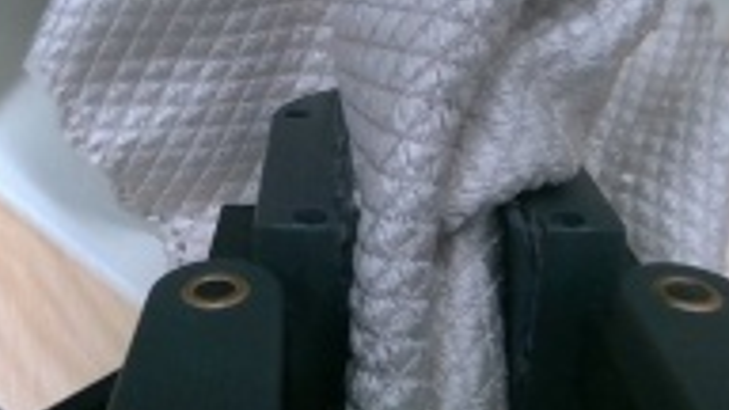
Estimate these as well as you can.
Q: Estimate the distance between the camera and the whitish cloth at (427, 39). (in metres) Just the number.
A: 0.081
Q: I want to know how far pixel (465, 153) is from the camera. (in metres) Just the number.
A: 0.085
Q: Which is the closer of the two, pixel (43, 210) or pixel (696, 309)?
A: pixel (696, 309)
Q: From the camera, how far is pixel (453, 408) in metres? Just the number.
A: 0.087
Q: what depth is pixel (601, 161) at
(in metres) Just the number.
A: 0.100
Q: Depth estimate for pixel (290, 47), please. (in metres) Just the number.
A: 0.096
Q: From the camera, how far is pixel (411, 96) in metres? Just the number.
A: 0.081
